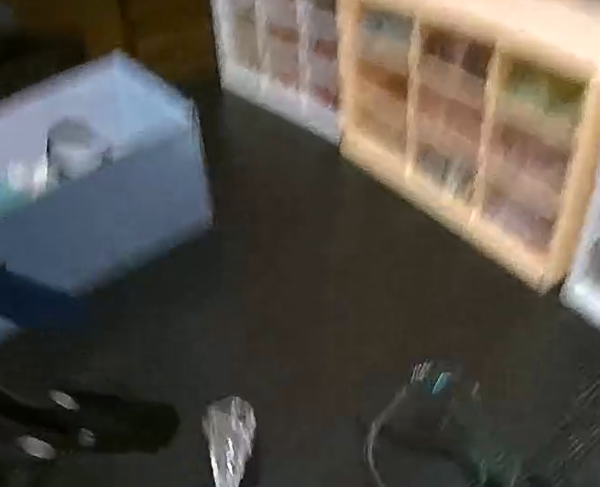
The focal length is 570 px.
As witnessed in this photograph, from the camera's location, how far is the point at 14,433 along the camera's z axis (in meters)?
0.111

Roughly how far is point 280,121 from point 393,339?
238 millimetres

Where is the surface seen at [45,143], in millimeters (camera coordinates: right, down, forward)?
(-190, -80, 386)

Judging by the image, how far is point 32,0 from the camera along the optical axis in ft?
1.628

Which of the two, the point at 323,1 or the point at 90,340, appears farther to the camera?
the point at 323,1

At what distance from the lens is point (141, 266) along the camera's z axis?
0.304 meters

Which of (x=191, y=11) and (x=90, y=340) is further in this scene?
(x=191, y=11)

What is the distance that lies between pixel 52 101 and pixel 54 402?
0.306 m

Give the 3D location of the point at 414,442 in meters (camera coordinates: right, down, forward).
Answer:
(0.042, 0.075, 0.199)

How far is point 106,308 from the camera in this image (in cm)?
28.0

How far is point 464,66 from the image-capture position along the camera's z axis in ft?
0.860

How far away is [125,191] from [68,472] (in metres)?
0.139

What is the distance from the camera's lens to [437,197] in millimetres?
316

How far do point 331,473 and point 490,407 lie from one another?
0.070m

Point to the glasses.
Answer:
(440, 444)

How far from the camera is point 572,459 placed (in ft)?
0.600

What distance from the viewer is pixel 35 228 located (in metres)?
0.256

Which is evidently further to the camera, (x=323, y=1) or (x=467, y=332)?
(x=323, y=1)
